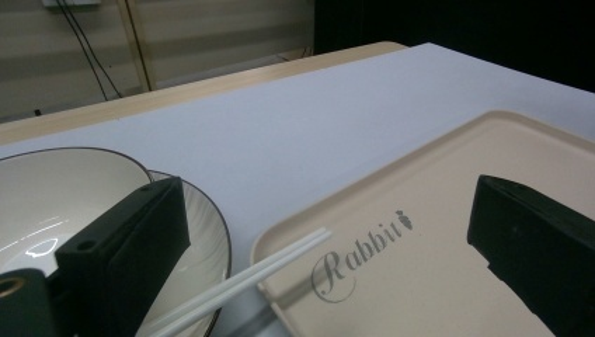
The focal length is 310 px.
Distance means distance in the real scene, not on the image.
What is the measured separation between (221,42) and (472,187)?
59.94 inches

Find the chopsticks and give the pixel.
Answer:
(253, 280)

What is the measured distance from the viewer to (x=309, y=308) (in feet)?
0.591

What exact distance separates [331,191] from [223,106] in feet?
0.625

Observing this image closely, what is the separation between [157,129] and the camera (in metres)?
0.328

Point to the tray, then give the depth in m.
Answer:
(449, 211), 0.250 m

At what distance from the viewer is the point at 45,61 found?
1.118m

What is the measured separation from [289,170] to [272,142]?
0.160 feet

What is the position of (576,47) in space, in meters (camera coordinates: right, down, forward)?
(0.767, -0.335, 0.835)

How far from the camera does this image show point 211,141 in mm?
317

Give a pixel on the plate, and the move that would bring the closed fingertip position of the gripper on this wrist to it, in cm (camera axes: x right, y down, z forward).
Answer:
[204,232], offset (-7.2, 3.5, 8.9)

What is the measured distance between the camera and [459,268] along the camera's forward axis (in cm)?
20.8

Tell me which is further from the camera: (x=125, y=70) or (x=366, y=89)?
(x=125, y=70)

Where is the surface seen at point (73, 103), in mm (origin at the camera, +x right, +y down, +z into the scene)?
(-924, -269, 1243)

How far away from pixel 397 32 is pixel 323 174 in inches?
49.72

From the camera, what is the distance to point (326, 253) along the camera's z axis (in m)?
0.211

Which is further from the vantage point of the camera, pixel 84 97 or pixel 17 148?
pixel 84 97

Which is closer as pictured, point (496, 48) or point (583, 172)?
point (583, 172)

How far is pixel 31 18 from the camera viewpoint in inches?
40.97

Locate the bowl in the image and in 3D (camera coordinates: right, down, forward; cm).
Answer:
(63, 190), at (-13.9, 1.3, 17.9)

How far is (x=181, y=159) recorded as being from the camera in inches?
11.46
